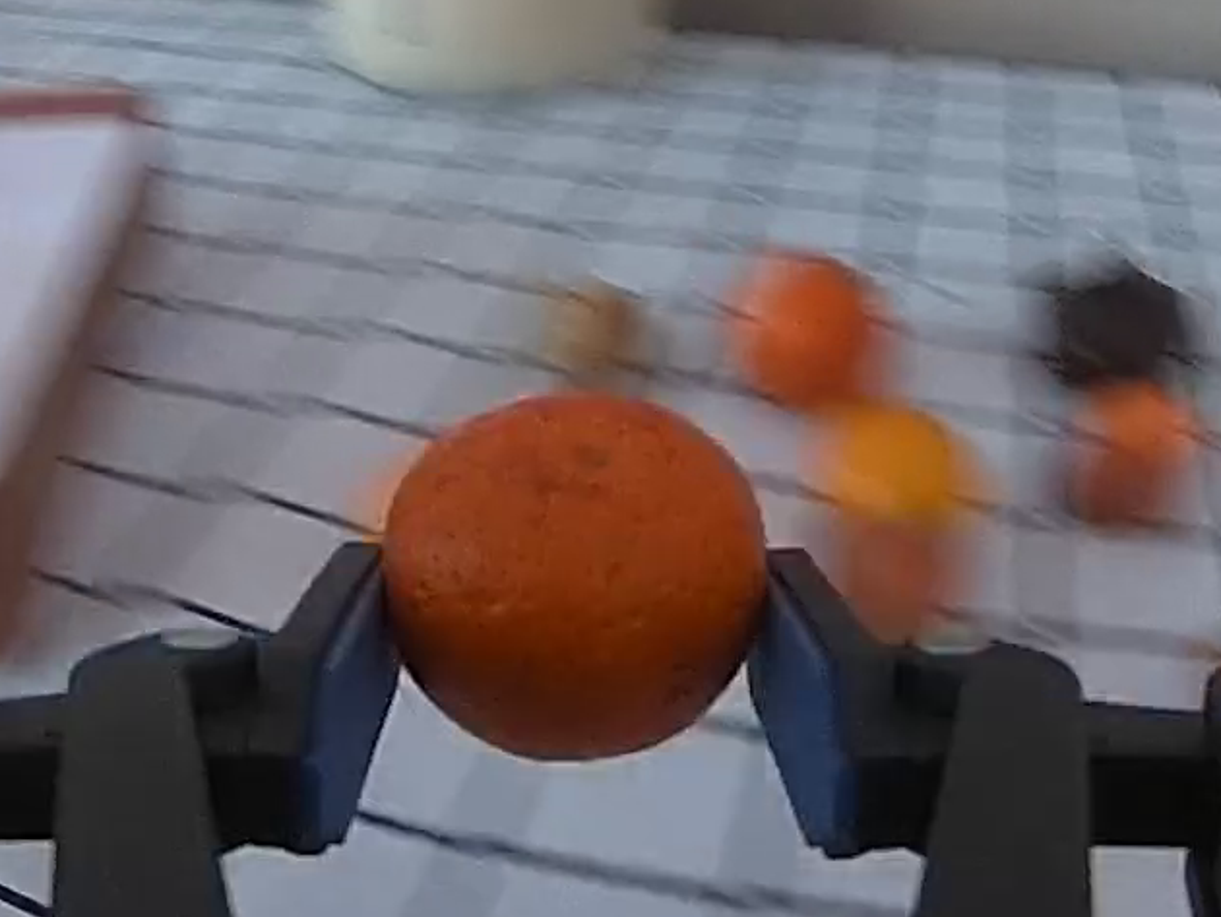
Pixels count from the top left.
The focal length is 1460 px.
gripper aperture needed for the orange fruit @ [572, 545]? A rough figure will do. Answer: 3 cm
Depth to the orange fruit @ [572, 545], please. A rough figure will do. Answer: Around 11 cm.
